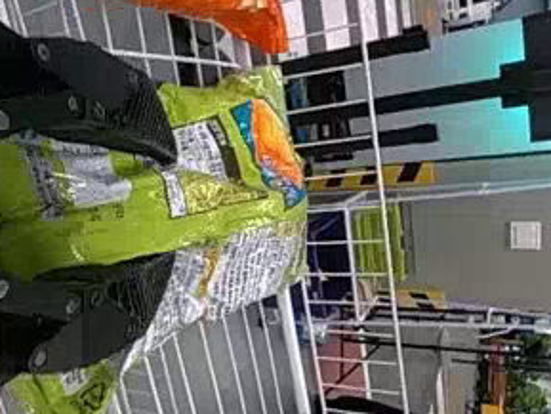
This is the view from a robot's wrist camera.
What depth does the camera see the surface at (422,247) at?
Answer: About 75.9 inches.
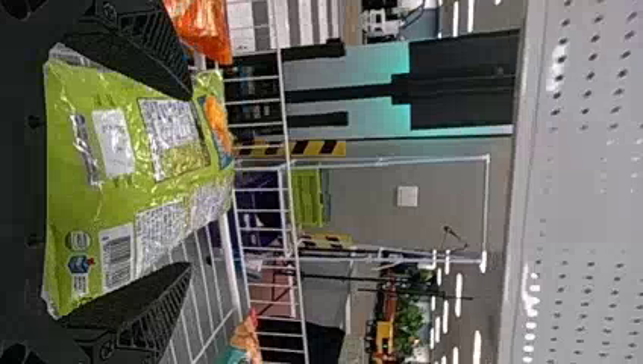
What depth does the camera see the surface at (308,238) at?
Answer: About 88.0 inches.
